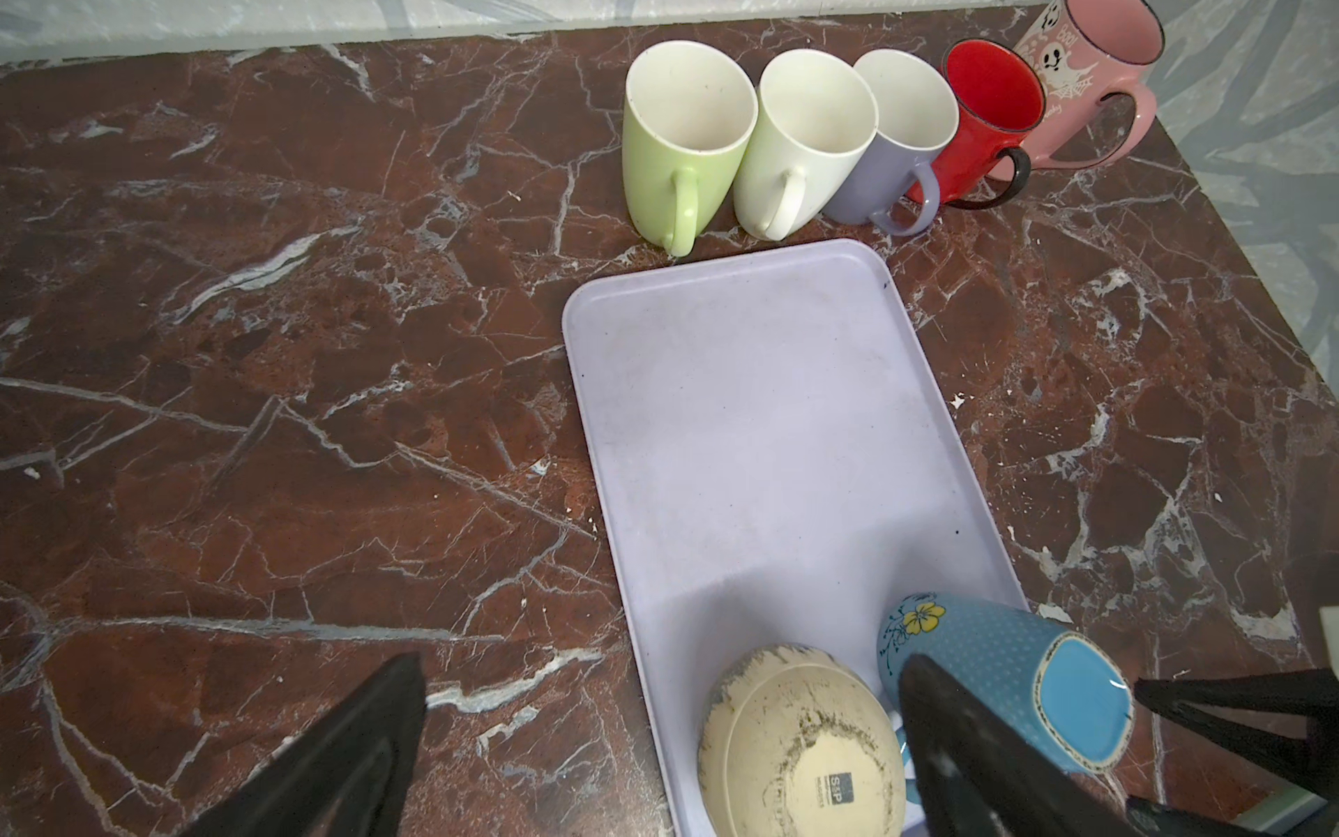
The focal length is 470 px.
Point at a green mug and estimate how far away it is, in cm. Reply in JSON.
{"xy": [690, 100], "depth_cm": 31.7}
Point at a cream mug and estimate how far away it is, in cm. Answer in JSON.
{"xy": [816, 129], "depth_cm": 35.1}
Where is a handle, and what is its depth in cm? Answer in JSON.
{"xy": [1015, 155], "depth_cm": 35.7}
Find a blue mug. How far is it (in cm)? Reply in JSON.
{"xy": [1034, 669], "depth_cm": 22.1}
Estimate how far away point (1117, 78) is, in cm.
35.3
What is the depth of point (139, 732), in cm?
24.4
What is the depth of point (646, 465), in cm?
32.2
